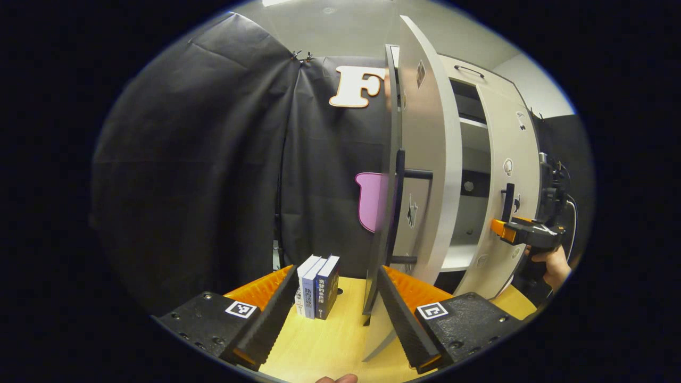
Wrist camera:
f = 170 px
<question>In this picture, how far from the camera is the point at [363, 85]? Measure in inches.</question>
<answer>25.8</answer>
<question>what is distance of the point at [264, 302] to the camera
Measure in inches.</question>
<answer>3.0</answer>
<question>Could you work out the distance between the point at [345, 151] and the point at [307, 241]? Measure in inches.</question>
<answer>19.6</answer>
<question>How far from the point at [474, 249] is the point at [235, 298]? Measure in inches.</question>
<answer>27.5</answer>
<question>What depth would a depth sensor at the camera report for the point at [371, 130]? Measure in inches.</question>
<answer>26.9</answer>
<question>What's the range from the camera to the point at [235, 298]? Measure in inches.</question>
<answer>2.8</answer>
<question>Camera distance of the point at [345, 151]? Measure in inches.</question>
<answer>28.0</answer>
